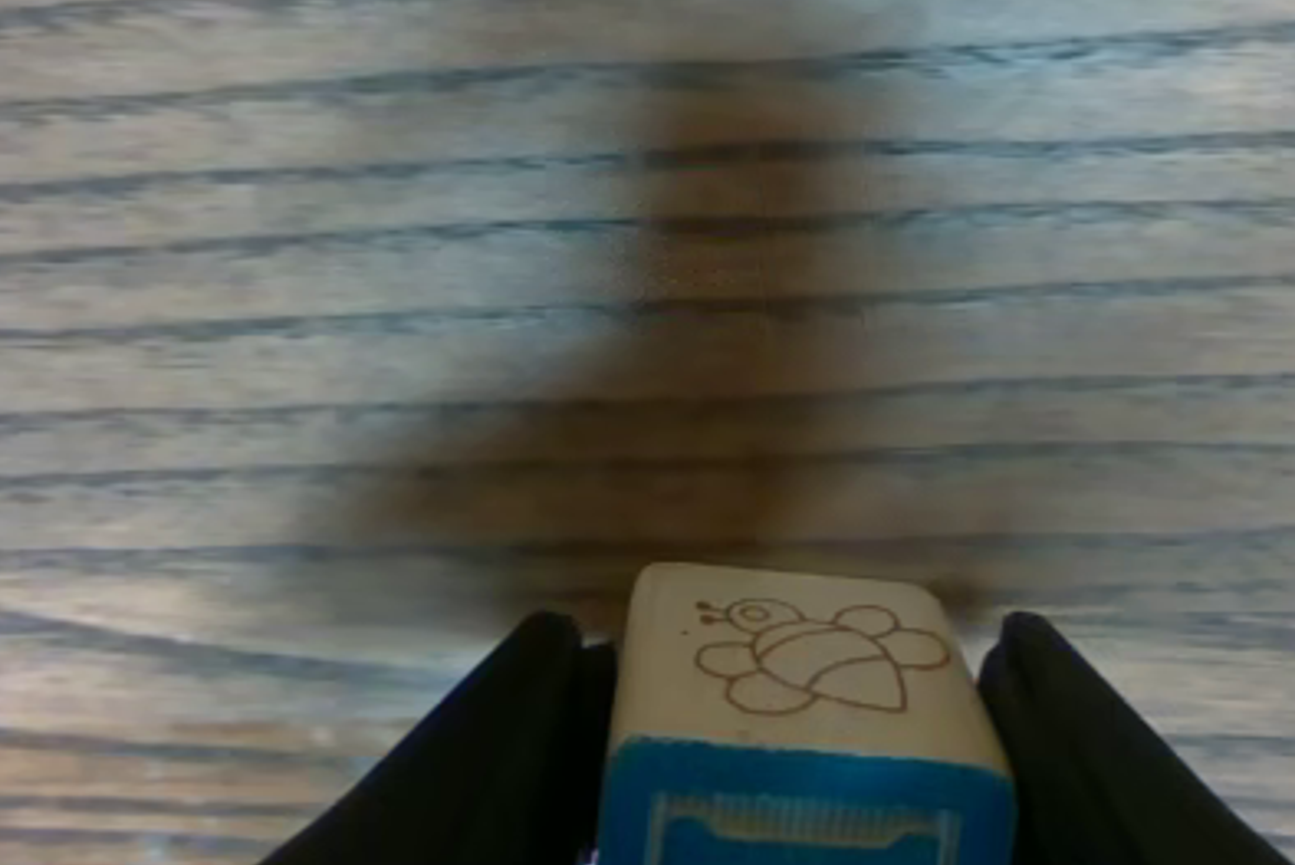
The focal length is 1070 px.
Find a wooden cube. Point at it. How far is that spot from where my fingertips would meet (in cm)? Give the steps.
Where the fingertips would meet: pixel (747, 677), depth ≈ 9.5 cm
Wooden cube: pixel (810, 774), depth ≈ 7.3 cm
Ahead = object depth - fingertip depth = 7.3 - 9.5 = -2.2 cm
Right of the fingertips ≈ 0.5 cm
Down from the fingertips ≈ -0.1 cm
Straight-line distance = √(ahead² + right² + down²) = √((-2.2)² + 0.5² + (-0.1)²) = 2.3 cm
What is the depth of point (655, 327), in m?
0.101
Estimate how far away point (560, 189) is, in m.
0.098
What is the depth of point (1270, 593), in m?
0.107
